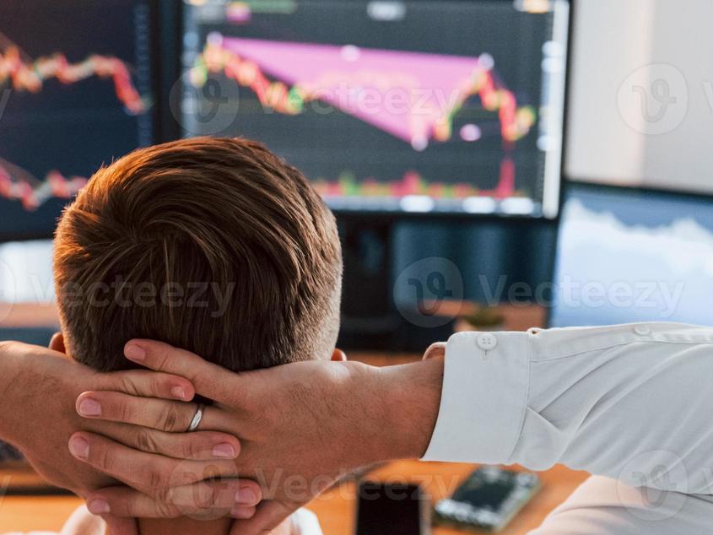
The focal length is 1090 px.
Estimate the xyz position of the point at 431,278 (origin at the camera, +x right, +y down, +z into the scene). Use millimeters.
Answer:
(174, 25, 2565)

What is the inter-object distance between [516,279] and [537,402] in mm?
1746

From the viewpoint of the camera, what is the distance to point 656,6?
2125 millimetres

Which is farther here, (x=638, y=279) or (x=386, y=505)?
(x=638, y=279)

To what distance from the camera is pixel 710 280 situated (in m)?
1.62

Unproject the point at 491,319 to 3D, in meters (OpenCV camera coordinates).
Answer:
(0.23, 0.09, 1.84)

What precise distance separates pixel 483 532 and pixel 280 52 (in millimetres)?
850

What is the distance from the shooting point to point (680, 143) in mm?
2153

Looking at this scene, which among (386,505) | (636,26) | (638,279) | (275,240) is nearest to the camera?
(275,240)

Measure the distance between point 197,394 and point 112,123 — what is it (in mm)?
1036

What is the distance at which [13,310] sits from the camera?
6.37 feet

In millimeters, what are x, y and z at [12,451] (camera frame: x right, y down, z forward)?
(-460, 246, 1410)

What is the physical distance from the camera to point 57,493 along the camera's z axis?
1370 mm

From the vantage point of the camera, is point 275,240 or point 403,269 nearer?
point 275,240

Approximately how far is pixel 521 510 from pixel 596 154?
46.3 inches

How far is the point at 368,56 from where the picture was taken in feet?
5.80

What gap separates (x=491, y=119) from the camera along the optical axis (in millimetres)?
1794

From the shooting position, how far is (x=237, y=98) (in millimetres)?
1783

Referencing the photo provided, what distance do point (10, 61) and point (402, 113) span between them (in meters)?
0.62

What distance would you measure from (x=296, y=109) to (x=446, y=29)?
0.27 meters

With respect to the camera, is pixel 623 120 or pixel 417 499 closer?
pixel 417 499

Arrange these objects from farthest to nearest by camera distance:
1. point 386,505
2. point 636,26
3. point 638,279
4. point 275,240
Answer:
point 636,26 → point 638,279 → point 386,505 → point 275,240

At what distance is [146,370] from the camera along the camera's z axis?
0.80 meters
